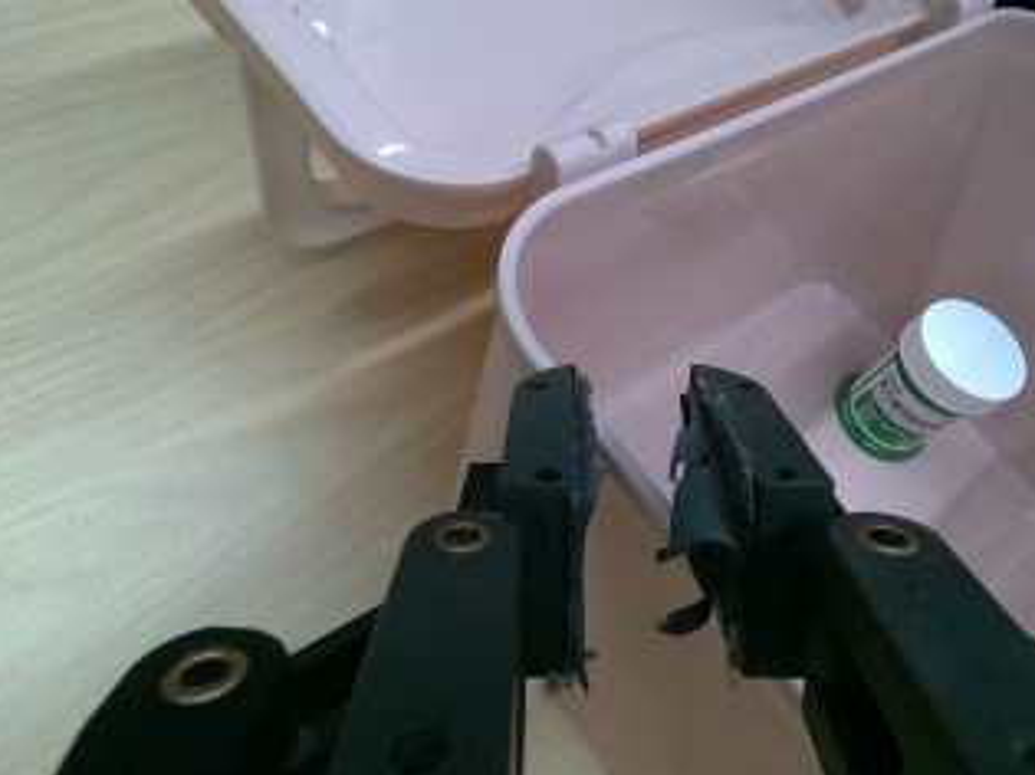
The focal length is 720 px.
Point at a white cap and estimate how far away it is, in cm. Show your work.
Pixel: (961, 349)
Endpoints: (920, 315), (1003, 398)
Span in pixels = sqrt((1003 - 920)^2 + (398 - 315)^2) = 117 px
Actual span: about 3.8 cm
Depth = focal length * actual span / span in pixels = 720 * 3.8 / 117 = 23.4 cm
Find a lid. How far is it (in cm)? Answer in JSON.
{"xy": [428, 87], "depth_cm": 18.6}
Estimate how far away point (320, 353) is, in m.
0.241
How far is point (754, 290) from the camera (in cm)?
27.0
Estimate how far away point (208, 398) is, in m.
0.224
